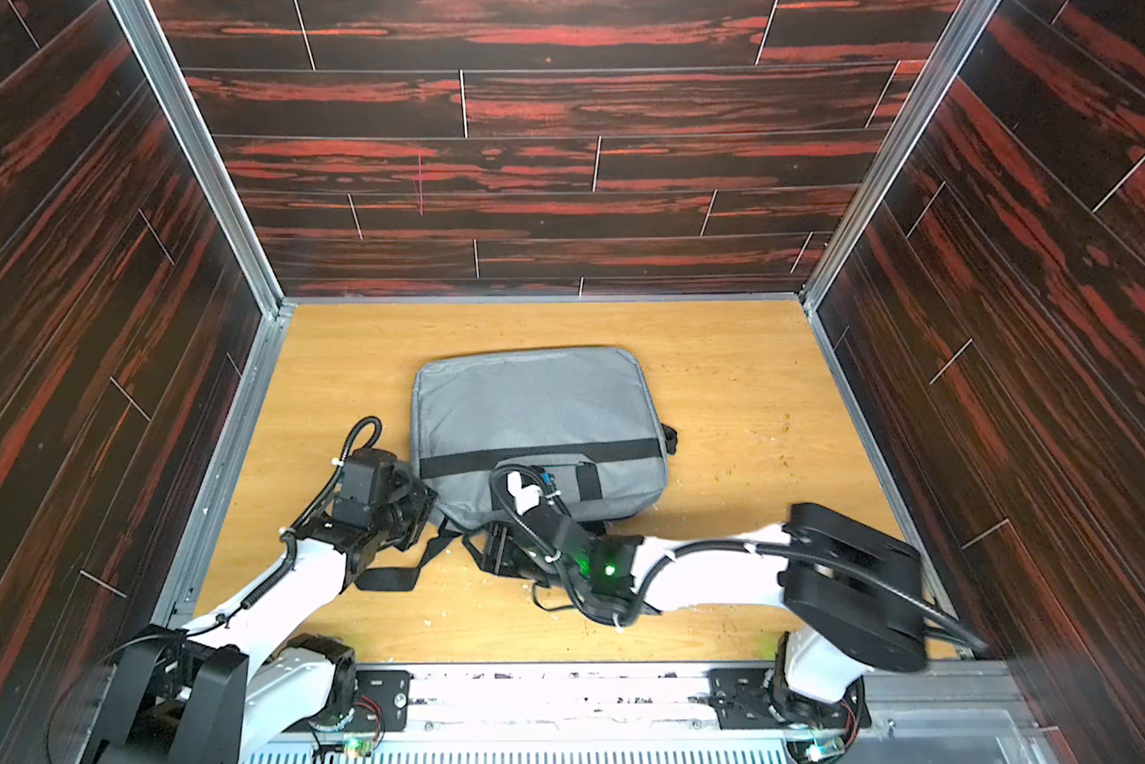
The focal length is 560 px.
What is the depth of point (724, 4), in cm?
79.0
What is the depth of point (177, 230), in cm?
93.2
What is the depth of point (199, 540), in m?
0.933
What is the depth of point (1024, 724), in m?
0.748
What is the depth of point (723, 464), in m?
0.977
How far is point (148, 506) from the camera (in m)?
0.851
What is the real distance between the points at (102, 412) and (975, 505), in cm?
123.5
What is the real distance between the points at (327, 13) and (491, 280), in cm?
56.8
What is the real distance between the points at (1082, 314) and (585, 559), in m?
0.646
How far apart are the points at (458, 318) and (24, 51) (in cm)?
76.3
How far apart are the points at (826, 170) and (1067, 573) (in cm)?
69.1
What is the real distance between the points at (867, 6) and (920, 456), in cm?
70.0
